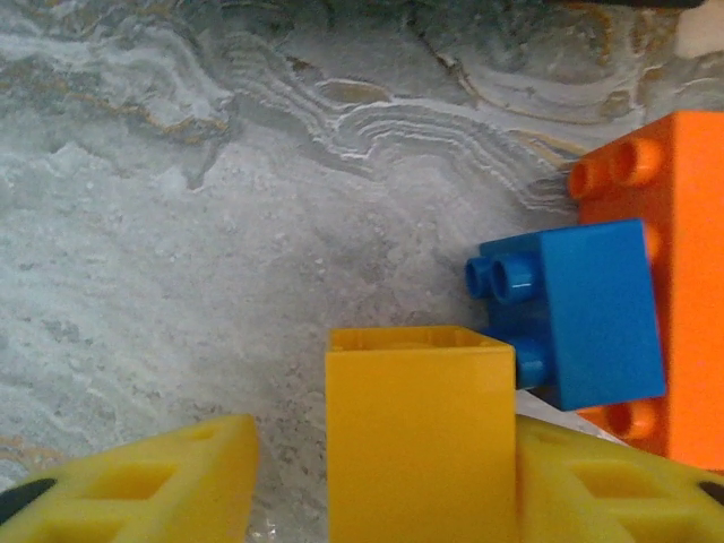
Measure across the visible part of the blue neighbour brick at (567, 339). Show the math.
True size ≈ 3.1 cm
Endpoints: (552, 230), (577, 408)
Size in the image = sqrt((577 - 552)^2 + (408 - 230)^2) = 180 px
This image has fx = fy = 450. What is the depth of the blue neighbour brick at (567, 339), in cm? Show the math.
Distance from the camera = focal length * true size / size in the image = 450 * 3.1 / 180 = 7.8 cm
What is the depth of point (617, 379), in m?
0.076
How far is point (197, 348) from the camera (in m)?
0.100
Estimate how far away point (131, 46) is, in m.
0.099
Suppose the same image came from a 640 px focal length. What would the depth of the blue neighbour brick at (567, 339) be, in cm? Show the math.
Distance from the camera = focal length * true size / size in the image = 640 * 3.1 / 180 = 11.0 cm
